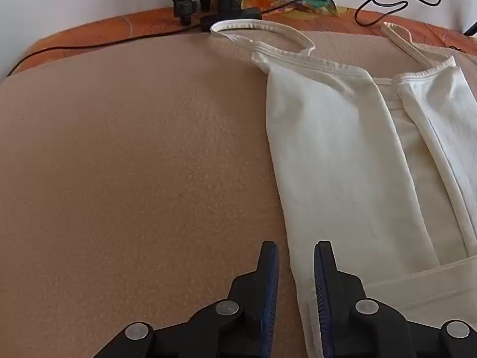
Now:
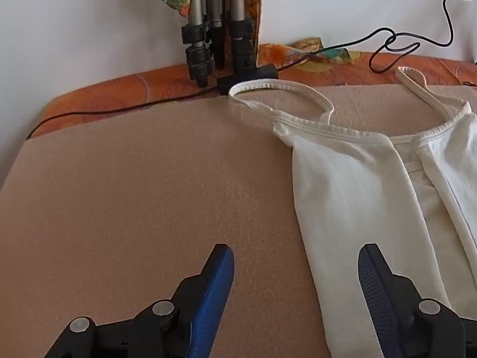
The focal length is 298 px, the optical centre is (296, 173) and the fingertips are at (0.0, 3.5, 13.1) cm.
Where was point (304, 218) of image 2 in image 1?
[274, 137]
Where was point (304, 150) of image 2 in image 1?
[280, 75]
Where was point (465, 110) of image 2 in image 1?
[449, 62]
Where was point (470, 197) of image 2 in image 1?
[451, 139]
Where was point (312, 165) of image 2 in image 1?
[287, 89]
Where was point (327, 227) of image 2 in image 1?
[298, 147]
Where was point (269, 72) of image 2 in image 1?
[253, 13]
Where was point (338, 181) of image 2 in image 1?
[313, 105]
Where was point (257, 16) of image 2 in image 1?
out of view
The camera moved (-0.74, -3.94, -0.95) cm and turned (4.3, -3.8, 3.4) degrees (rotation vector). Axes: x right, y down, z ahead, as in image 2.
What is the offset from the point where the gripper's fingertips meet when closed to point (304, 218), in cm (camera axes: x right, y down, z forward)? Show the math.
In image 1: (274, 137)
Lens distortion: small
With the camera's turn undone = (274, 137) rotated by (-4.3, 3.8, -3.4) degrees = (292, 160)
Disparity in y = 160 - 218 = -58 px
Pixels from centre = 160 - 173 = -13 px
Depth = (focal length * move down - pixels from centre * move ahead) / disparity = (298 * (-3.94) - (-13) * (-0.95)) / (-58) = (-1174.12 - 12.35) / (-58) = -1186.47 / (-58) = 20.5 cm
Right of the camera = (x - centre x) * depth / focal length = (304 - 296) * 20.5 / 298 = 0.6 cm
Down from the camera = (y - centre y) * depth / focal length = (218 - 173) * 20.5 / 298 = 3.1 cm
Offset = (right, down, depth) - fingertips = (0.6, 3.1, 20.5) - (0.0, 3.5, 13.1) = (0.6, -0.4, 7.4) cm
Between the fingers? no
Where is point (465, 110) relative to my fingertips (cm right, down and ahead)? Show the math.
In image 1: (449, 62)
Lens distortion: too large to triangulate
Depth by eye ~ 26.8 cm
Right of the camera ~ 17.4 cm
Down from the camera ~ -6.5 cm
Offset = (right, down, depth) - fingertips = (17.4, -6.5, 26.8) - (0.0, 3.5, 13.1) = (17.4, -10.0, 13.7) cm
Between the fingers? no
